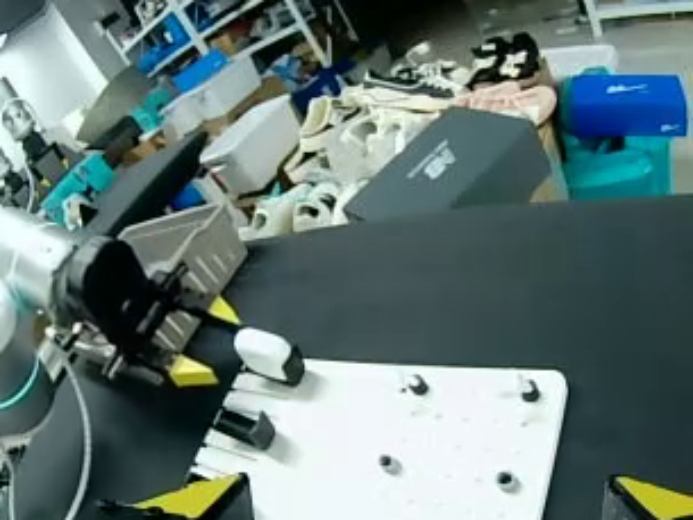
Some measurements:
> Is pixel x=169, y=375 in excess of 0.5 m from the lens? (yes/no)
No
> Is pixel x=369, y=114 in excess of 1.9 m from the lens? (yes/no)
No
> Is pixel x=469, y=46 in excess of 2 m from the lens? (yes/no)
Yes
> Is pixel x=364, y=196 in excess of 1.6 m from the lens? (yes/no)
No
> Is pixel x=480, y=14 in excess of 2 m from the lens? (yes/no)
Yes
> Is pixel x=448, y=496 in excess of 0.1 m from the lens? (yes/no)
Yes
